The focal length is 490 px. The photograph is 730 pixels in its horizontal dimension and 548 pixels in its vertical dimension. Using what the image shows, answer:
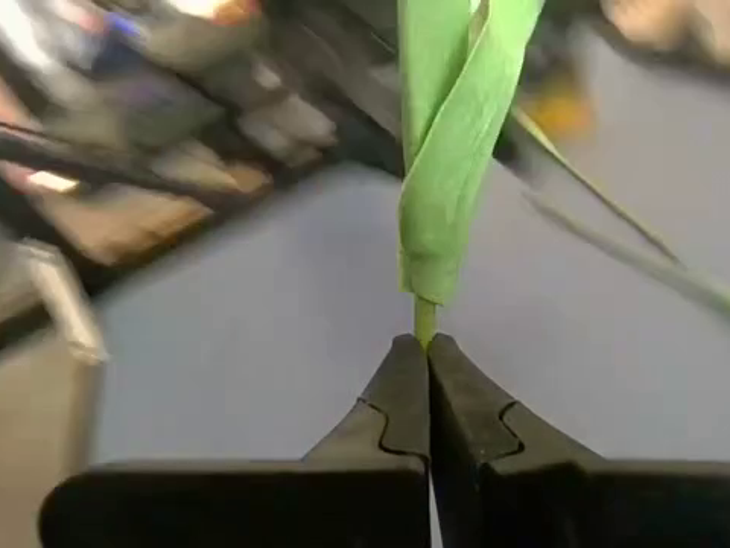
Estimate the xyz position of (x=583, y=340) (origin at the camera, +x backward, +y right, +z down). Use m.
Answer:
(-0.357, 0.161, 0.049)

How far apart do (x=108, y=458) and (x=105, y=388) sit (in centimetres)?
9.9

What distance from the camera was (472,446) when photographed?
6.3 centimetres

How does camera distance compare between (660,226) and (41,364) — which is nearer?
(660,226)

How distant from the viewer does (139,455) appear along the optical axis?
43.5cm

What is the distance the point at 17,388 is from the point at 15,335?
103mm

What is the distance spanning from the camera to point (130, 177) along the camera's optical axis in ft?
1.946

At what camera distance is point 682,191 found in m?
0.426

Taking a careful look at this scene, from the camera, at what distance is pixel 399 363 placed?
0.090 m

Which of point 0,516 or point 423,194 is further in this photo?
point 0,516

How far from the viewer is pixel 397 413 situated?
0.229 ft

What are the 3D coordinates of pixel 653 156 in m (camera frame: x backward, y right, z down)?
(-0.474, 0.283, -0.116)

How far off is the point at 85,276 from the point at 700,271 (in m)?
0.662

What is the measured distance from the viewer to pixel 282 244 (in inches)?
23.89

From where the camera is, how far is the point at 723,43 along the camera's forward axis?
547mm

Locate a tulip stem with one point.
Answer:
[420, 311]

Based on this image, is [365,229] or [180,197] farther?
[180,197]

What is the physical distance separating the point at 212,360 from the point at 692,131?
0.530 meters
